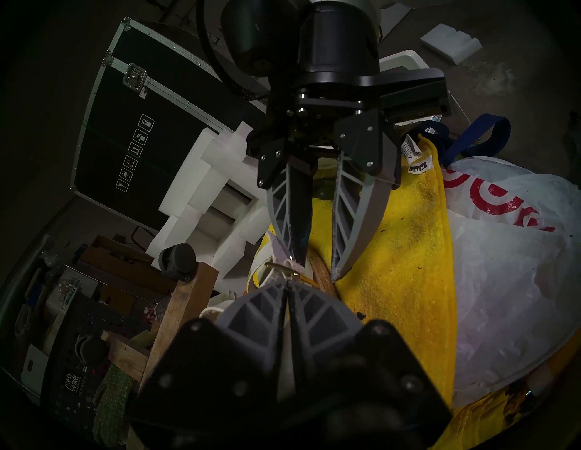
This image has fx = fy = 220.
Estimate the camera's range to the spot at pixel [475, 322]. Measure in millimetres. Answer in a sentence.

The distance from the camera to the spot at pixel [475, 322] is 106 mm.

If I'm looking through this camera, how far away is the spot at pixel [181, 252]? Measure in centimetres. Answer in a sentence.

The spot at pixel [181, 252] is at a depth of 29.1 cm.

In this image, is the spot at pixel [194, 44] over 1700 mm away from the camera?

no

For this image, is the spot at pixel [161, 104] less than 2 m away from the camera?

yes

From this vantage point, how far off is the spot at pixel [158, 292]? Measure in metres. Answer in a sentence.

The camera is separated from the spot at pixel [158, 292] by 2.414 m.

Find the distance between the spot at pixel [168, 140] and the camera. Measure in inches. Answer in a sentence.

Seen from the camera, the spot at pixel [168, 140] lies at a depth of 41.5 in.

